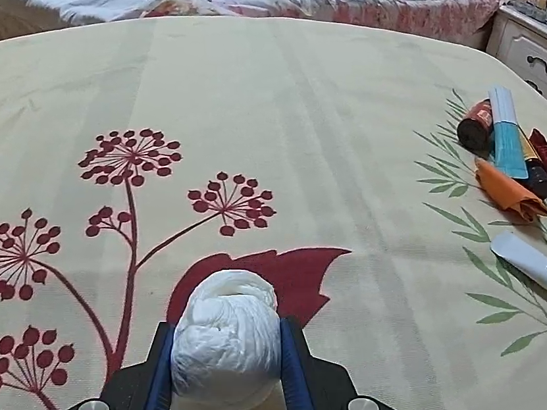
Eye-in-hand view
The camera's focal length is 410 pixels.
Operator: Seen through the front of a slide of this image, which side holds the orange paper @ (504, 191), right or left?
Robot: right
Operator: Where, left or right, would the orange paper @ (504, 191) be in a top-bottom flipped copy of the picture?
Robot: right
